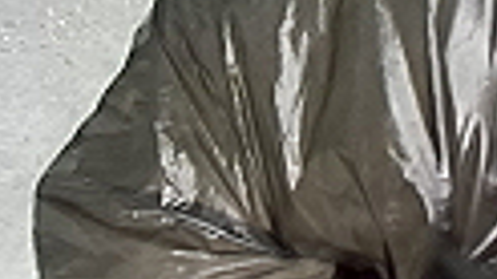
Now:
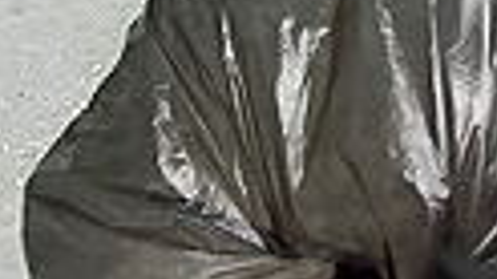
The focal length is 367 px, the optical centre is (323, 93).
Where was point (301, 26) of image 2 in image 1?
[300, 27]
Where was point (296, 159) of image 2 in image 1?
[295, 159]
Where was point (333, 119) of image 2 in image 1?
[335, 121]
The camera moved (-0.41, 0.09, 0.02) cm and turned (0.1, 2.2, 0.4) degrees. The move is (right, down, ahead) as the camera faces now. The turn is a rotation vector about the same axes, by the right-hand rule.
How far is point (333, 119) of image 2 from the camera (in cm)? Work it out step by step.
Match in image 1: (335, 121)
Lens distortion: small
With the camera's turn undone = (335, 121) rotated by (-0.1, -2.2, -0.4) degrees = (321, 122)
Parallax in x = 321 - 333 = -12 px
Pixels from centre = 321 - 323 = -2 px
Depth = (focal length * move right - pixels from centre * move ahead) / parallax = (367 * (-0.41) - (-2) * 0.02) / (-12) = (-150.47 - (-0.04)) / (-12) = -150.43 / (-12) = 12.5 cm
